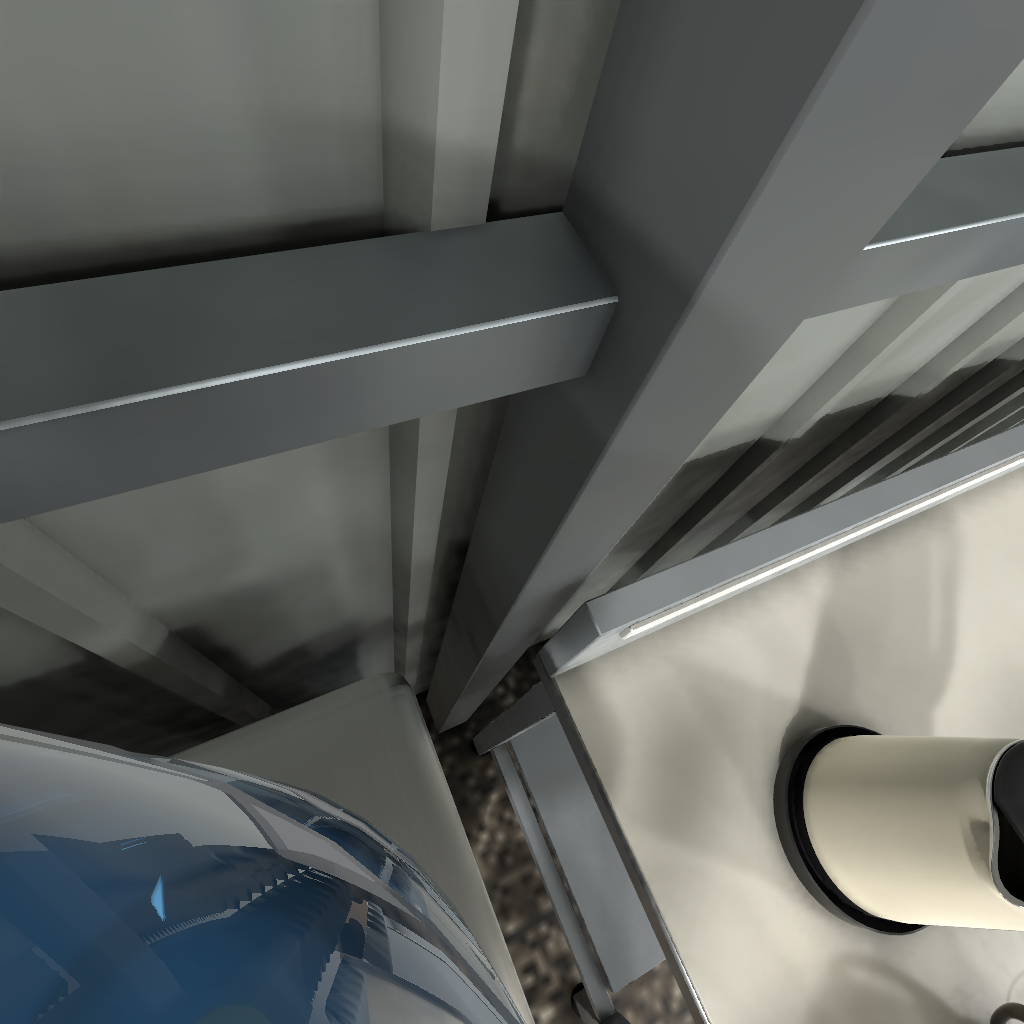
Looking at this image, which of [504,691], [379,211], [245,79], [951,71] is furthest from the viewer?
[504,691]

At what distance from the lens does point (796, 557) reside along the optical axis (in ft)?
1.703

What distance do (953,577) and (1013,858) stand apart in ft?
1.179

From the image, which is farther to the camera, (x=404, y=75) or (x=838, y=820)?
(x=838, y=820)

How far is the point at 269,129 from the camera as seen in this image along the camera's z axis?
0.587 ft

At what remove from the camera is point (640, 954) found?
1004 millimetres

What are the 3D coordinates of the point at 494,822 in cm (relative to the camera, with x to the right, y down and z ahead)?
(-3.8, 67.1, 123.4)

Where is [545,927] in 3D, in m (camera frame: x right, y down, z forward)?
(0.068, 0.847, 1.165)

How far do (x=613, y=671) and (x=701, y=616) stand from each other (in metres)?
0.129

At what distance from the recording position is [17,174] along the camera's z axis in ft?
0.532

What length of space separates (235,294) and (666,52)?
145mm

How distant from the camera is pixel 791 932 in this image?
20.68 inches

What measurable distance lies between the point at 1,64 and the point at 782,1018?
74.6 cm

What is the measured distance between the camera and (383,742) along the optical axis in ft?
1.221

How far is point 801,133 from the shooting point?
0.442 ft

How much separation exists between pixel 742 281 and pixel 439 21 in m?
0.113

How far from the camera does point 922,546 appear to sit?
2.481 ft

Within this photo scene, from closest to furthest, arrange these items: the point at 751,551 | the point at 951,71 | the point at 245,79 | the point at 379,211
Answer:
the point at 951,71 < the point at 245,79 < the point at 379,211 < the point at 751,551

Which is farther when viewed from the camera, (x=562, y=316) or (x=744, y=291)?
(x=562, y=316)

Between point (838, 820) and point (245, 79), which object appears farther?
point (838, 820)

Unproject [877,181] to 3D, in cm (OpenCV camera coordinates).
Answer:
(10.5, -9.5, 16.4)

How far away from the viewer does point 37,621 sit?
328 millimetres

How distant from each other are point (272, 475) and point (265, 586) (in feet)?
0.544
